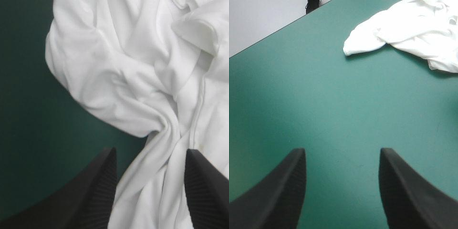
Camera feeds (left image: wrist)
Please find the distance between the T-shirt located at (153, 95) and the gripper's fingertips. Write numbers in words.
Thirteen centimetres

